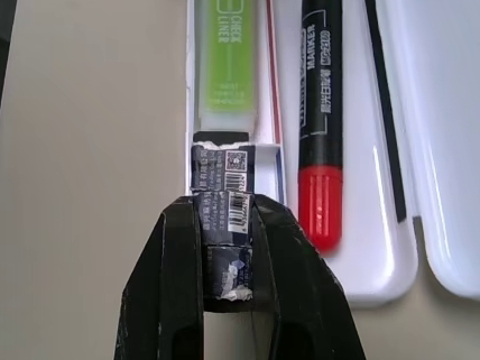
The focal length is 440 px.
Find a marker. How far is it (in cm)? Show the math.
Pixel: (322, 80)
Opposite edges: (300, 116), (341, 116)
Span in pixels = 341 − 300 = 41 px
Real span ≈ 1.6 cm
Depth = focal length × real span / span in pixels = 440 × 1.6 / 41 = 17.2 cm
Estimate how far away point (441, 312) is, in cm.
16.7
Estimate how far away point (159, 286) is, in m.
0.088
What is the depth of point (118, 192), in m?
0.188
